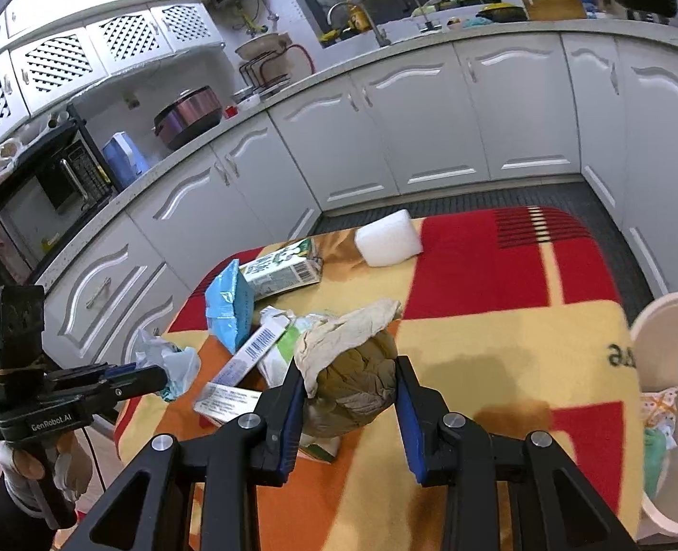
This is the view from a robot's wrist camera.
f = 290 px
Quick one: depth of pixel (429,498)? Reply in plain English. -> Roughly 13.1 centimetres from the viewpoint.
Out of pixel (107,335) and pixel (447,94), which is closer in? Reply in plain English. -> Pixel (107,335) is nearer the lens.
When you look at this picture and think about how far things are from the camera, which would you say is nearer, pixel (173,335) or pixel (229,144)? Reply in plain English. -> Pixel (173,335) is nearer.
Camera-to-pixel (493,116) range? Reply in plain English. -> It's roughly 98.4 centimetres from the lens.
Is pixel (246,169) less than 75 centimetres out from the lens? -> no
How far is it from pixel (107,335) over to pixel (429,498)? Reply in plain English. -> About 84.8 centimetres apart.
